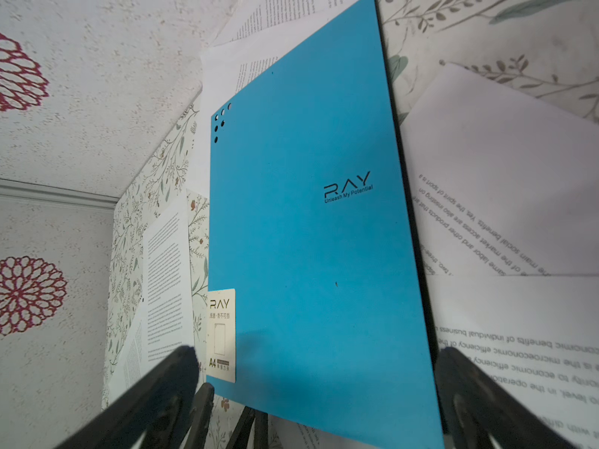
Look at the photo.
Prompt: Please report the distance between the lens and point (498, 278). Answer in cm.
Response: 12.7 centimeters.

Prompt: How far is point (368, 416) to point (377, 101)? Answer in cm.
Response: 20.3 centimeters.

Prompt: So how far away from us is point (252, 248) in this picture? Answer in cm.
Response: 25.5 centimeters.

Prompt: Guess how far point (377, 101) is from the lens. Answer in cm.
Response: 18.2 centimeters.

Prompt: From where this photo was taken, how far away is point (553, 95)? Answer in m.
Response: 0.118 meters.

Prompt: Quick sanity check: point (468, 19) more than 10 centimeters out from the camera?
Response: Yes.

